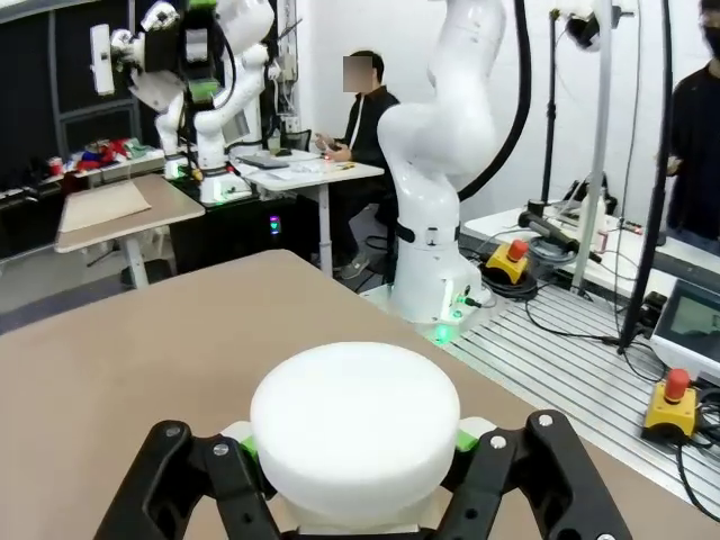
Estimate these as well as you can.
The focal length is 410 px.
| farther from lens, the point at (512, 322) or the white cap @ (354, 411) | point at (512, 322) |
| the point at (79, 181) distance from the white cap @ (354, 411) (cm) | 381.5 |
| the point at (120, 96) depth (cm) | 353.9 |
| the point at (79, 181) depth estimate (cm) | 290.1 |
